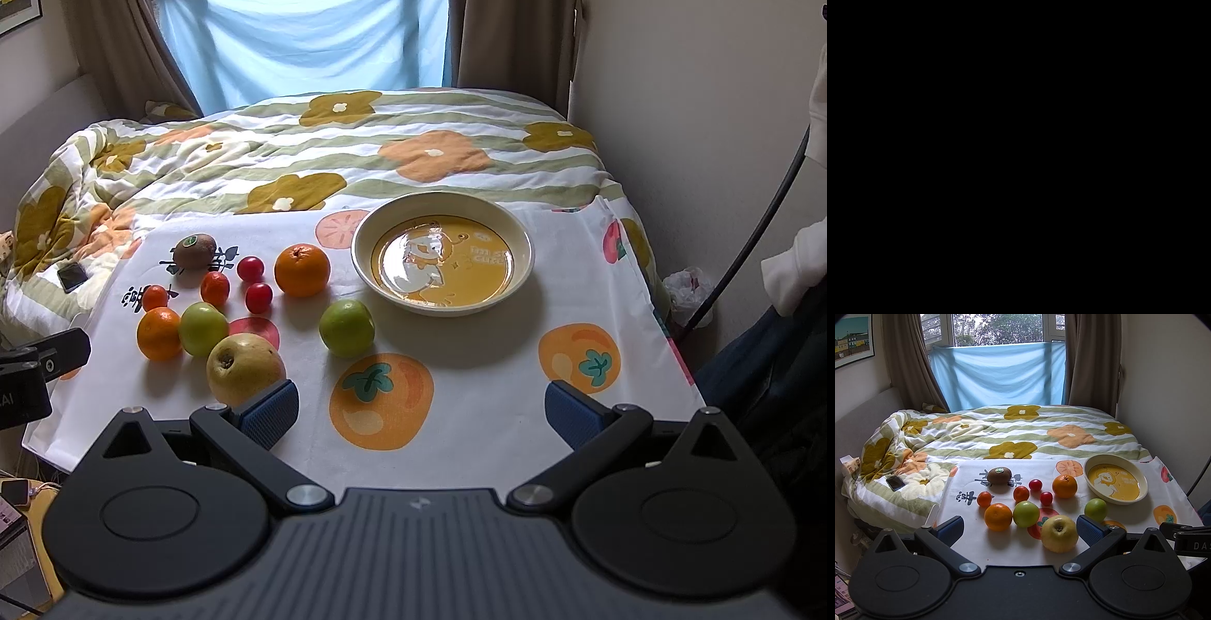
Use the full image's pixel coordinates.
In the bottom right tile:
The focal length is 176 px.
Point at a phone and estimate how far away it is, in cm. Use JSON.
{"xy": [895, 483], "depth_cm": 76.7}
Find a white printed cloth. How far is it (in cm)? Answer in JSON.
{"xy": [1013, 552], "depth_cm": 32.4}
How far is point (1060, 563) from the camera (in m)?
0.30
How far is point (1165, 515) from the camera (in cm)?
34.8
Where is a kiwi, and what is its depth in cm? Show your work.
Position in the image: (999, 475)
Edges: (986, 476), (1011, 476)
Apparent span = 1011 − 986 = 25 px
True span ≈ 6.9 cm
Depth = focal length × true span / apparent span = 176 × 6.9 / 25 = 48.6 cm
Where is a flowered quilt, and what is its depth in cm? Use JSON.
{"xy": [1023, 432], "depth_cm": 106.7}
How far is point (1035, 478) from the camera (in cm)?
48.3
